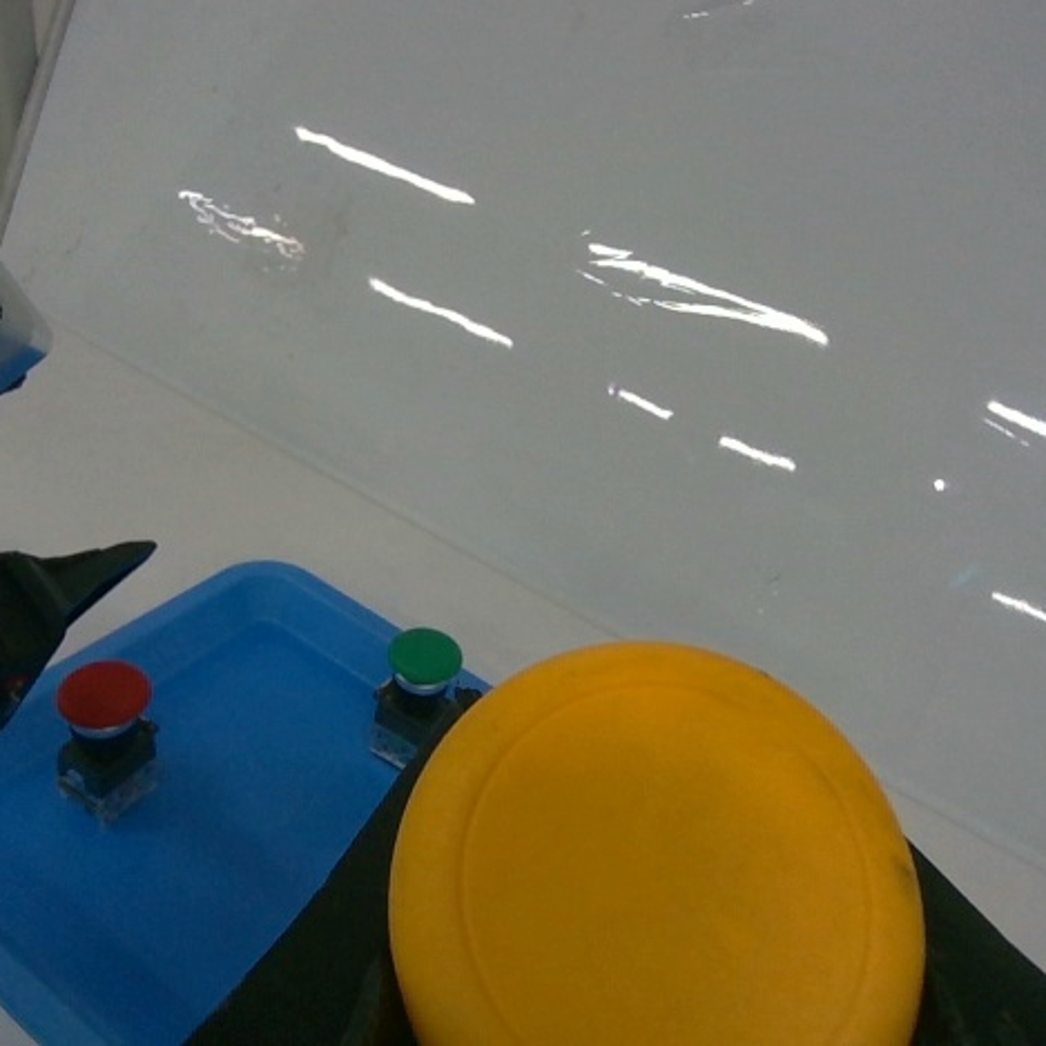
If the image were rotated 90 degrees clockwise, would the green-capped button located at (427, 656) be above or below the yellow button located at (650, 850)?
above
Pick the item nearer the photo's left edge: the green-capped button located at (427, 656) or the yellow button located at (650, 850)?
the green-capped button
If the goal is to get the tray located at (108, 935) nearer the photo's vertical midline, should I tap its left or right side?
left
